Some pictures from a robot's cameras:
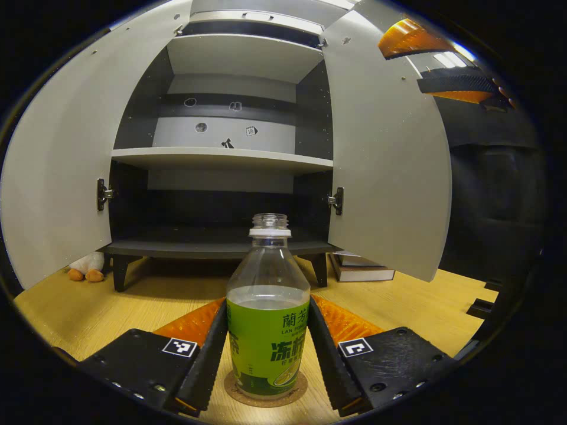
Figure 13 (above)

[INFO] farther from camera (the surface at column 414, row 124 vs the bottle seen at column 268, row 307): The surface at column 414, row 124.
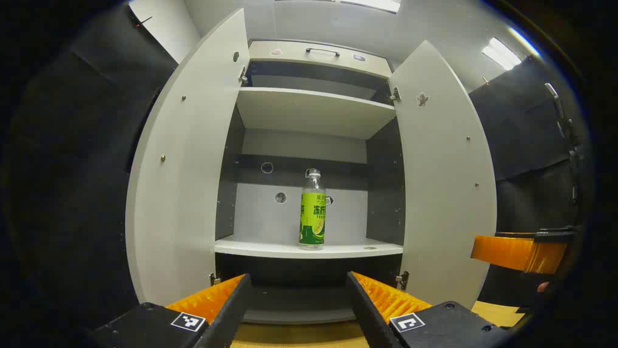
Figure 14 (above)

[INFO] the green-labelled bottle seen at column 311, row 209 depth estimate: 42 centimetres.
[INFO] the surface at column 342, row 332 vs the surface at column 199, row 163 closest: The surface at column 199, row 163.
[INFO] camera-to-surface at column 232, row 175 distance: 55 centimetres.
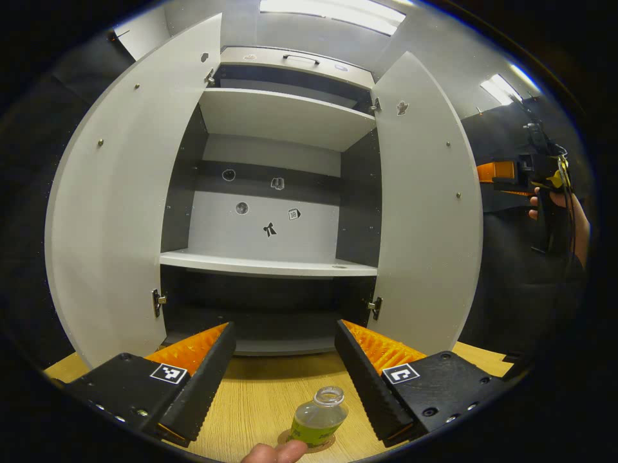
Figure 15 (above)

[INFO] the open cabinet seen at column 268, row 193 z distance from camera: 62 centimetres.
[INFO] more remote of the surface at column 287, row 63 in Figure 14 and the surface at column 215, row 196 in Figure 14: The surface at column 287, row 63 in Figure 14.
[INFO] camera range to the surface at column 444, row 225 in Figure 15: 28 centimetres.
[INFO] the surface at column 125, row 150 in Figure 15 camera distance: 14 centimetres.
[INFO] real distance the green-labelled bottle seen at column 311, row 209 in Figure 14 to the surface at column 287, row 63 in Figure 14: 53 centimetres.
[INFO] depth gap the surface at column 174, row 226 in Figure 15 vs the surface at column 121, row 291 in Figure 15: 25 centimetres.
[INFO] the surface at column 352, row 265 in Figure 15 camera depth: 49 centimetres.
